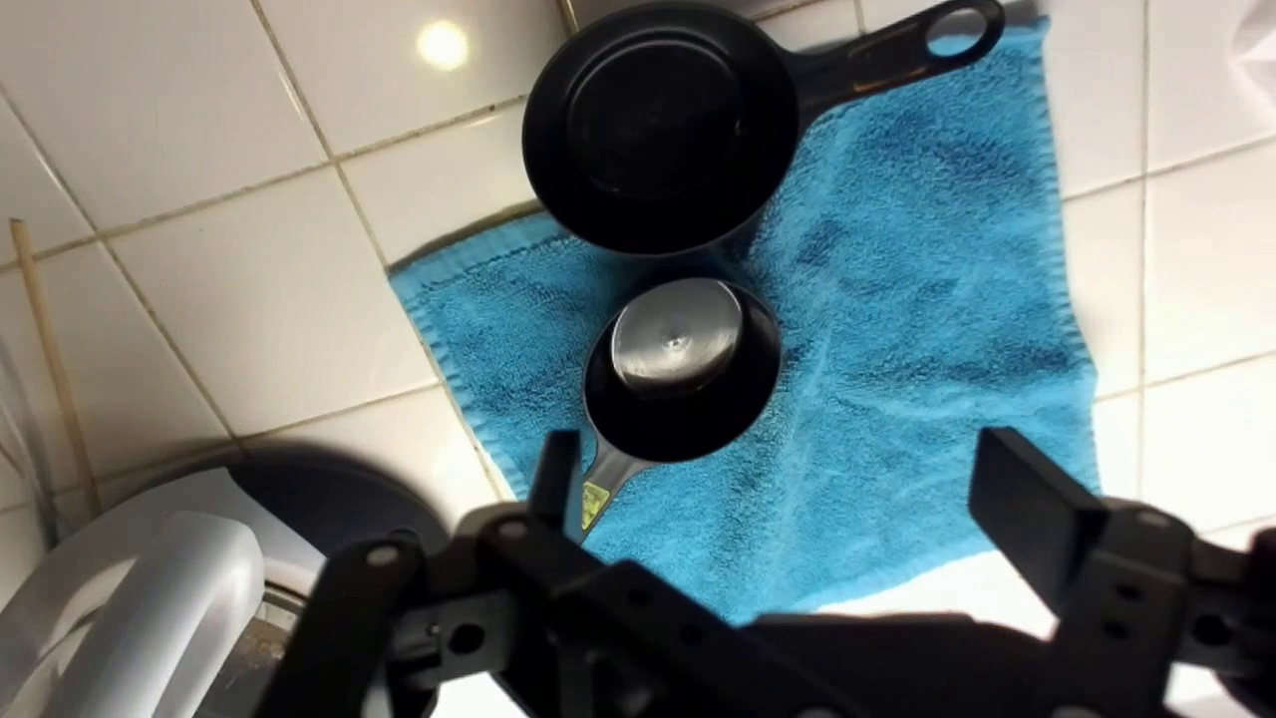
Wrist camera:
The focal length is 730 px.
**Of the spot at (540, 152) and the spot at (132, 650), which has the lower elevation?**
spot at (540, 152)

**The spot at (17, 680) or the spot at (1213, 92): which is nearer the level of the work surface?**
spot at (1213, 92)

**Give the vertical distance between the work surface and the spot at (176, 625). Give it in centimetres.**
12.2

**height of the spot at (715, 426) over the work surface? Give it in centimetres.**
3.1

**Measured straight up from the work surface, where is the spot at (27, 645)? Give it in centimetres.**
6.5

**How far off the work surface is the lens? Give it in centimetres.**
31.6

